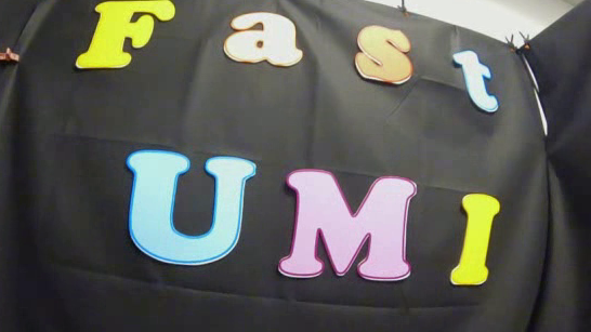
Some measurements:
Q: How far does the surface at (180,174) lie from the point of view of this shot in mm? Digits only.
A: 934
Q: Report the point-to-point distance between the surface at (96,281) and the surface at (165,128). Use mm. Digits only.
A: 541
Q: the depth at the surface at (80,82) in mm? Digits only.
A: 993
